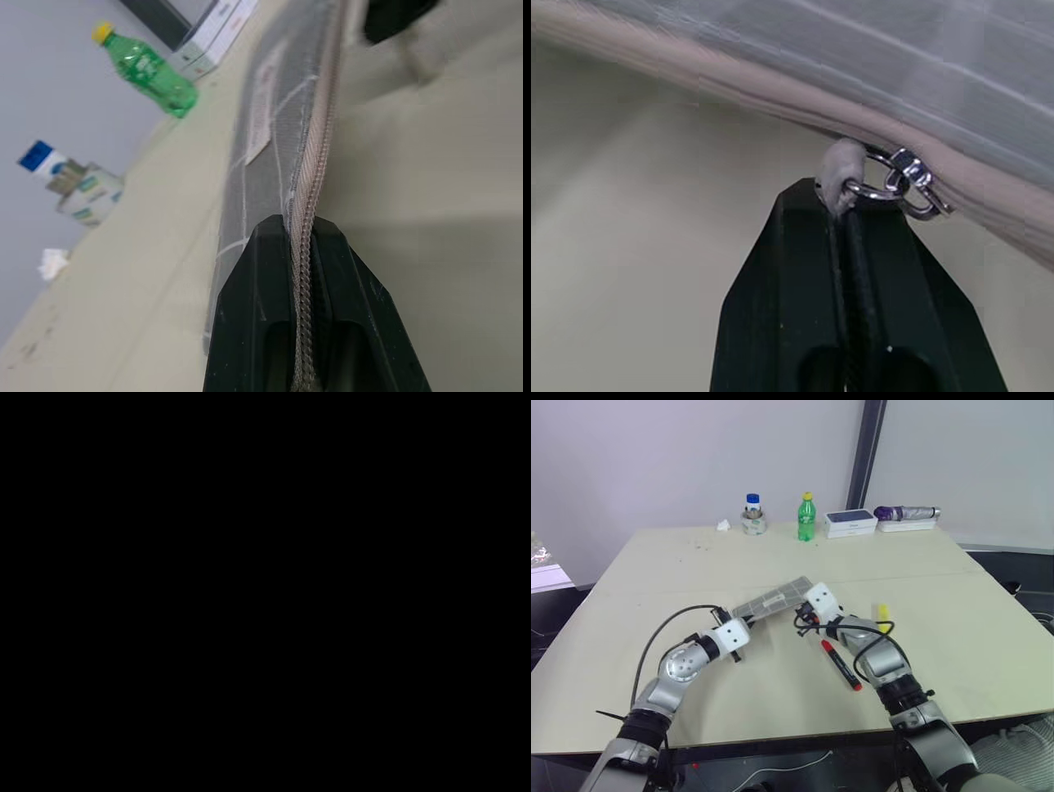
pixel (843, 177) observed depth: 3 inches.
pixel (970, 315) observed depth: 3 inches.
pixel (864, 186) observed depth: 3 inches.
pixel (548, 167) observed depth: 6 inches.
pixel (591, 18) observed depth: 3 inches.
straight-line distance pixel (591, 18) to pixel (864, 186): 2 inches.
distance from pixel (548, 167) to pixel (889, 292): 4 inches.
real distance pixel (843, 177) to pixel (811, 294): 1 inch.
